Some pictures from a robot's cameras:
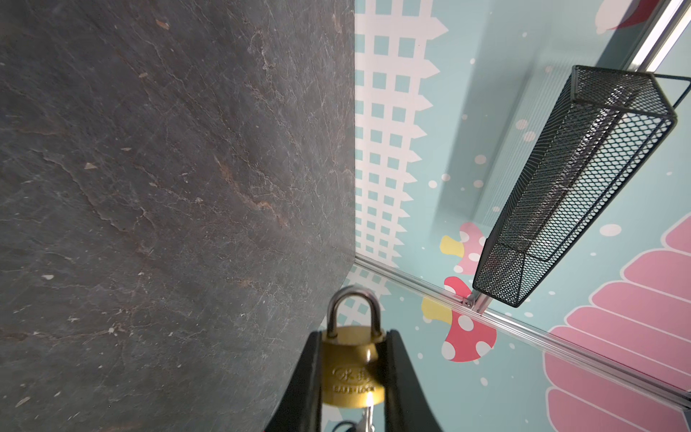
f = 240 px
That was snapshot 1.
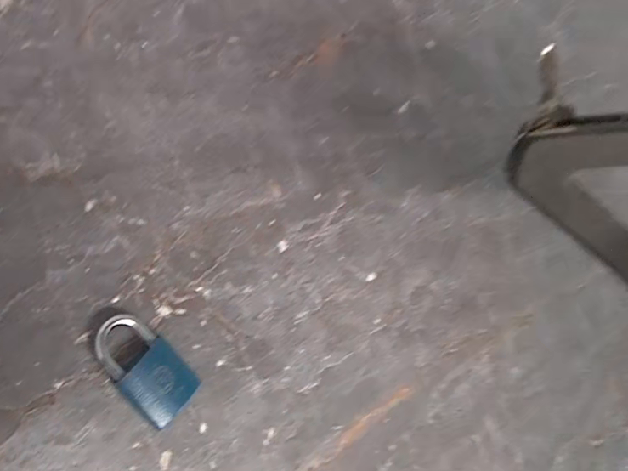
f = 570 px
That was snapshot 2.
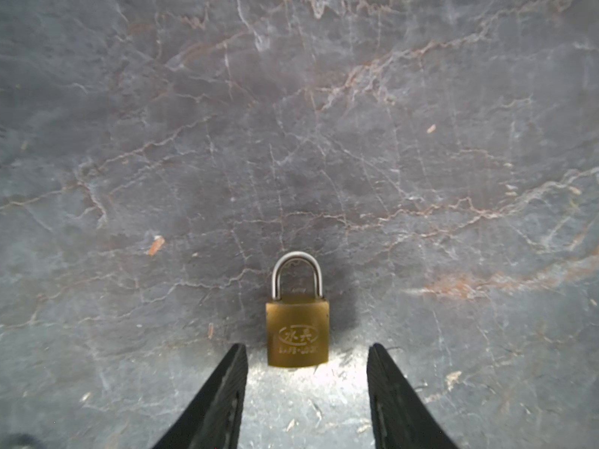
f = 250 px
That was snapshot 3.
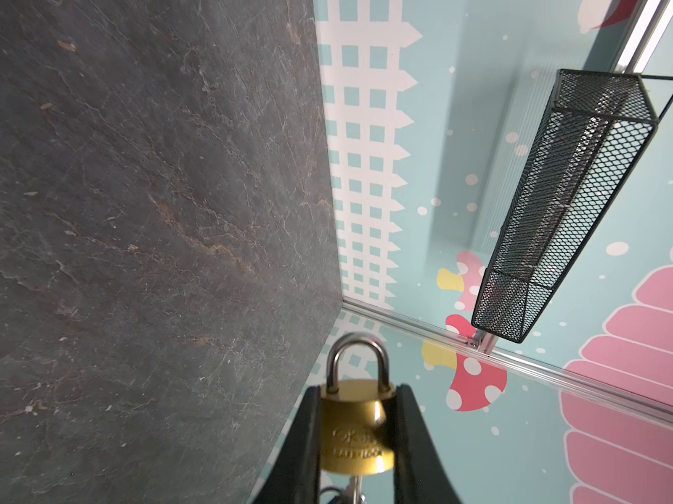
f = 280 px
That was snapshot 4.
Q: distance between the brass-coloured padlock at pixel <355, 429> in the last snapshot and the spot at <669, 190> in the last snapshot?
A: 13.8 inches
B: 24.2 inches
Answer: B: 24.2 inches
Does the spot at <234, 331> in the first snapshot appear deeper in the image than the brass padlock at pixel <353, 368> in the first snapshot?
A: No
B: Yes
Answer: B: Yes
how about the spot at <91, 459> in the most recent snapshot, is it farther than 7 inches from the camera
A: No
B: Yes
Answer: B: Yes
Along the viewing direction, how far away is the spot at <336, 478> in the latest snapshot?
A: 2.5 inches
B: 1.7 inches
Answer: A: 2.5 inches
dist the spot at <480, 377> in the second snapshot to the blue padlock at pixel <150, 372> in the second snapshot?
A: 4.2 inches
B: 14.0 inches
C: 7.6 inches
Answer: C: 7.6 inches
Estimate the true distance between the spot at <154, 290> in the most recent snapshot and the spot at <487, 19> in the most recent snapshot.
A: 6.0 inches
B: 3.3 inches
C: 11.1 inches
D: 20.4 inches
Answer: D: 20.4 inches
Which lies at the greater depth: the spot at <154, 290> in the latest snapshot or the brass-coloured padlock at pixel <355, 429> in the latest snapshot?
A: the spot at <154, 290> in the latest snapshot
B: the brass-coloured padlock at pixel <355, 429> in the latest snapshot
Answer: A: the spot at <154, 290> in the latest snapshot
